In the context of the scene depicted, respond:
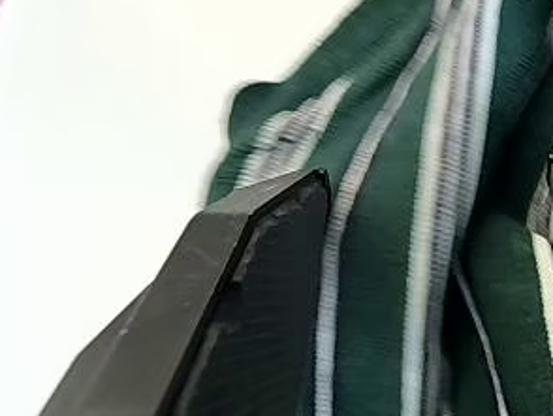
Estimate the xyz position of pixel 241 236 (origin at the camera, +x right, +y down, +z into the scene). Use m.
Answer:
(-0.004, 0.003, 0.073)

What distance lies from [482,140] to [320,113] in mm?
59

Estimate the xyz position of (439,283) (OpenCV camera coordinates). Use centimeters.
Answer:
(2.8, 1.3, 9.8)

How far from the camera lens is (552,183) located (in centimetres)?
8.2

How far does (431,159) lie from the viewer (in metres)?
0.100

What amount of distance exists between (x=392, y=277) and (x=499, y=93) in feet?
0.129

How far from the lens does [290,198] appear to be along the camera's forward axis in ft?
0.278

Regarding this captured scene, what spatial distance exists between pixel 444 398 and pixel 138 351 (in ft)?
0.199

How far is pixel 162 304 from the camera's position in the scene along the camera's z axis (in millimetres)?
66

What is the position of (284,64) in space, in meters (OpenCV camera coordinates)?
(0.003, -0.046, 0.183)

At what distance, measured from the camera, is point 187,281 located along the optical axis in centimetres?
6.8

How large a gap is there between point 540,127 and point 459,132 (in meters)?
0.018

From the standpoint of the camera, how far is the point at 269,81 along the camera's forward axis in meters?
0.176

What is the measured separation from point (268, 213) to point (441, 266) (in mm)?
36

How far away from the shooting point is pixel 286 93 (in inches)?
6.53

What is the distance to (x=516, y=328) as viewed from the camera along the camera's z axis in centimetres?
9.4

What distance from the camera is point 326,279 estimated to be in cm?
10.5

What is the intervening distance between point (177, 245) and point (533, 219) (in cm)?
6.4
